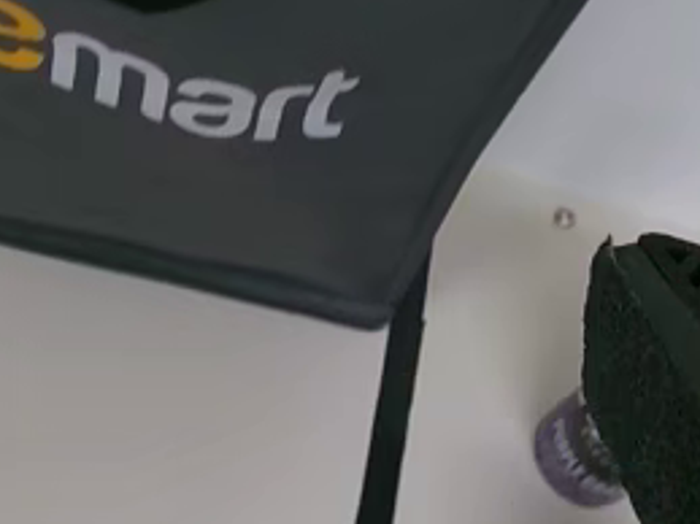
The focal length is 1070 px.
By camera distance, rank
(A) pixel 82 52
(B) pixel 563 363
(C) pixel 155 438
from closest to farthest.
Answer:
(A) pixel 82 52, (C) pixel 155 438, (B) pixel 563 363

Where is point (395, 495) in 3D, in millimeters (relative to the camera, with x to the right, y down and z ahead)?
(23, 117, 544)

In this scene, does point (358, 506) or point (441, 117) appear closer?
point (441, 117)

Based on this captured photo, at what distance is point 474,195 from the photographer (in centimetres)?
64.6

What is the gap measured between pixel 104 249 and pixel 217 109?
16.9cm

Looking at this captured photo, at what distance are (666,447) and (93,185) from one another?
0.406m

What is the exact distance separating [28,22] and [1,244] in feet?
0.691

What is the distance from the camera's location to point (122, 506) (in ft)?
1.657

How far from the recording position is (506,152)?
0.644m

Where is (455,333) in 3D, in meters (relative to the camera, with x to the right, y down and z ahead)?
(0.058, 0.039, 0.597)

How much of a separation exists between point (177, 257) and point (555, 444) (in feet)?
0.706

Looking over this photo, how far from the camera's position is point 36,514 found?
49.2 centimetres

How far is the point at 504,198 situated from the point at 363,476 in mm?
201

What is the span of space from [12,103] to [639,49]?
0.321 metres

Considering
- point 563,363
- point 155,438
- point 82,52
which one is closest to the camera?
point 82,52

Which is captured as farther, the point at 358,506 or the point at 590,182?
the point at 590,182

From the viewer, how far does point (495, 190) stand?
25.66 inches

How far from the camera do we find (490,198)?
0.648m

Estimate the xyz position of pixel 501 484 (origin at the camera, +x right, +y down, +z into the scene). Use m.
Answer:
(0.078, 0.115, 0.563)

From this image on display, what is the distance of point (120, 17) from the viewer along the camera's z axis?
0.349m

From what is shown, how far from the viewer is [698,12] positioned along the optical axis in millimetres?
528

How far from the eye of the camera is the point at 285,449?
0.539 meters

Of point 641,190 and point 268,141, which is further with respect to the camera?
point 641,190
